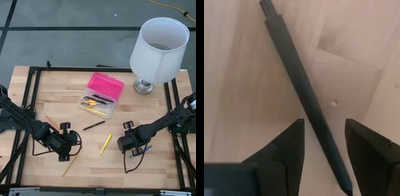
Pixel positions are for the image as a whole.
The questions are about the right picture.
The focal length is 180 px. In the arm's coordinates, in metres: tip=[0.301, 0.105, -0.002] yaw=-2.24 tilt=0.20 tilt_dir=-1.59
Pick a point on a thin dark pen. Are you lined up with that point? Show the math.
Thin dark pen: pixel (300, 95)
Where the gripper would land: (321, 124)
Error right in the image ≈ -0.013 m
Error up in the image ≈ 0.020 m
Image right, in the arm's axes = (cos(yaw), sin(yaw)) = (cos(-2.24), sin(-2.24)) = (-0.620, -0.784)
Image up, in the arm's axes = (-sin(yaw), cos(yaw)) = (0.784, -0.620)
Move = error right × image right + error up × image up = -0.013 × (-0.620, -0.784) + 0.020 × (0.784, -0.620) = (0.024, -0.002) m
Goal = tip + move = (0.301, 0.105) + (0.024, -0.002) = (0.325, 0.103) m
Distance to move = √(0.024² + (-0.002)²) = 0.024 m
Lined up (within 0.02 m)? 0.024 ≥ 0.02, so no
